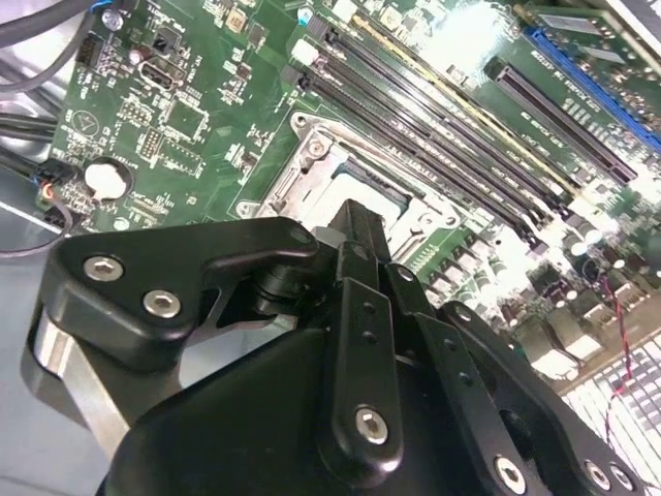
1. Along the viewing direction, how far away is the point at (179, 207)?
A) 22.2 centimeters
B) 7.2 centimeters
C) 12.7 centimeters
A)
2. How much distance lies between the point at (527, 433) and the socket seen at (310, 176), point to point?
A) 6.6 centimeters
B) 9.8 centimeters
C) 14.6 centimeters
C)
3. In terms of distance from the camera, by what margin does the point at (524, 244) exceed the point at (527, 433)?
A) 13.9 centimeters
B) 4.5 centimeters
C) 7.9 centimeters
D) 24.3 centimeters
A)
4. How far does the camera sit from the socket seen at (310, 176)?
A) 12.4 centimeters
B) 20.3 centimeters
B)
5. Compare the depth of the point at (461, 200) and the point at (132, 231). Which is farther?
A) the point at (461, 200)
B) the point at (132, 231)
A)
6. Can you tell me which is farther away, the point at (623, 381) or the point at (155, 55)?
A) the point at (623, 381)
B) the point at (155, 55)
A)
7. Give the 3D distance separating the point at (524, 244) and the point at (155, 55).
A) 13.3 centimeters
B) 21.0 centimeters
B)
